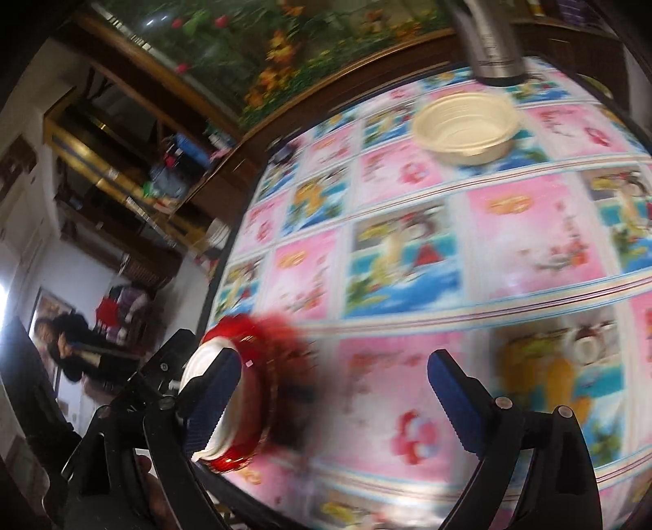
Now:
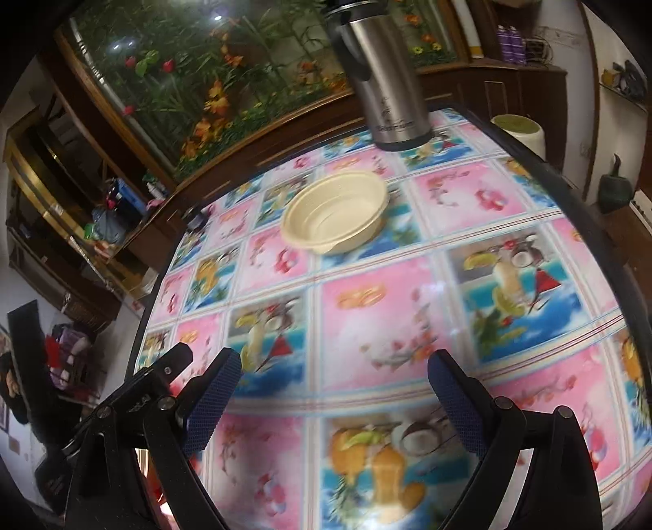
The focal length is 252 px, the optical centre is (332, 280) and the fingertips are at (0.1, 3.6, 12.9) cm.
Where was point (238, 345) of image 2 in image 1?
[366, 259]
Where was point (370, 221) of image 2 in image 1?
[507, 134]
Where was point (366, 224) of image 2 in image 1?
[505, 136]
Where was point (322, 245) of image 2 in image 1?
[467, 148]
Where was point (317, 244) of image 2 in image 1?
[460, 147]
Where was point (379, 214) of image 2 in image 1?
[512, 130]
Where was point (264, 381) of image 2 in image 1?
[409, 294]
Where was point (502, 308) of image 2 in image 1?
[630, 227]
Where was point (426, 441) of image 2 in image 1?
[591, 349]
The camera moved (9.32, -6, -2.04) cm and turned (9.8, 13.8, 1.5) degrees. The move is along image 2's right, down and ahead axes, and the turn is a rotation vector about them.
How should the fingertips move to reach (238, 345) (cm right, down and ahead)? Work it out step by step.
Same point in image 1: (366, 259)
Lens distortion: too large to triangulate
Depth by eye ≈ 30.3 cm
Right of the camera ≈ -12.3 cm
Down from the camera ≈ 8.4 cm
From the fingertips = (right, down, depth) − fingertips = (-12.3, 8.4, 30.3) − (0.1, 3.6, 12.9) = (-12.4, 4.8, 17.4) cm
Would closing now pinch that exact spot? no
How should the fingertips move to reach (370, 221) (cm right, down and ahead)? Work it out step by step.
Same point in image 1: (507, 134)
Lens distortion: too large to triangulate
Depth by eye ≈ 26.2 cm
Right of the camera ≈ 4.0 cm
Down from the camera ≈ -6.4 cm
From the fingertips = (right, down, depth) − fingertips = (4.0, -6.4, 26.2) − (0.1, 3.6, 12.9) = (3.9, -10.0, 13.3) cm
Would closing now pinch that exact spot? no
